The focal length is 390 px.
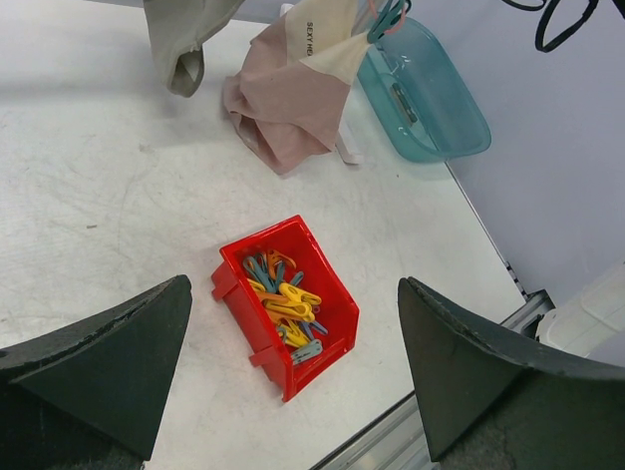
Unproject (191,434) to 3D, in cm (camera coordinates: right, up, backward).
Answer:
(-12.4, -20.4, -39.5)

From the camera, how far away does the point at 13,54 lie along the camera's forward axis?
469 millimetres

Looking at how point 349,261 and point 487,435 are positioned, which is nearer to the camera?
point 487,435

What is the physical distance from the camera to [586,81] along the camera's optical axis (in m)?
0.714

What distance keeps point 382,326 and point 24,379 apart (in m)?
0.554

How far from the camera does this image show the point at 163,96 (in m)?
0.558

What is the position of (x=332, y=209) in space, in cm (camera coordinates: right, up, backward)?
(3.2, 4.1, -63.2)

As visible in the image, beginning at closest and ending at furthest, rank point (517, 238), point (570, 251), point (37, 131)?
point (37, 131), point (570, 251), point (517, 238)

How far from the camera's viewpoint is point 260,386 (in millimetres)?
452

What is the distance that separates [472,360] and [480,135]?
84.6cm

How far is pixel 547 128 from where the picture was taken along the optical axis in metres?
0.776

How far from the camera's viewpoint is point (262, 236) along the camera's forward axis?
447mm

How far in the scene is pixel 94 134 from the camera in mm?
480

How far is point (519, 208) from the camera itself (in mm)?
846

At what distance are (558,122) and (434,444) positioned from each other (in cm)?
83.7

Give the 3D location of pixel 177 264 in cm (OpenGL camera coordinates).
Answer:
(-16.0, -3.6, -46.3)

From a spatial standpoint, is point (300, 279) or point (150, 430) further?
point (300, 279)

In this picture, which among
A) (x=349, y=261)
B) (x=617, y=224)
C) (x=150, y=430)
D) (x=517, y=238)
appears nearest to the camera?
(x=150, y=430)

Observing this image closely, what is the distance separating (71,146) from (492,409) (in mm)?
518

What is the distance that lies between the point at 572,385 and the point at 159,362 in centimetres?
10.5

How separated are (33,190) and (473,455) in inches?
19.01

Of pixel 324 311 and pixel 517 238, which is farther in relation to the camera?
pixel 517 238

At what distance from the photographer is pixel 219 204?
0.529 m
